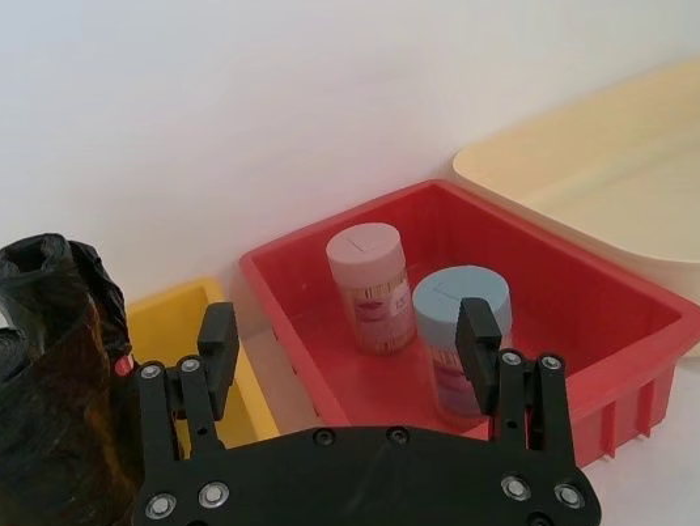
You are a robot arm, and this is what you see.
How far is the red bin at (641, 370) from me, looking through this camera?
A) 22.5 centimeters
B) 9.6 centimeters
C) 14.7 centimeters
A) 22.5 centimeters
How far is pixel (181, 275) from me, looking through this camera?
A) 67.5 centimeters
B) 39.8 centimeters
B) 39.8 centimeters
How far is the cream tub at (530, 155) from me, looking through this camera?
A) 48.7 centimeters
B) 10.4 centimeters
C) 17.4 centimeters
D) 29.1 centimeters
A) 48.7 centimeters
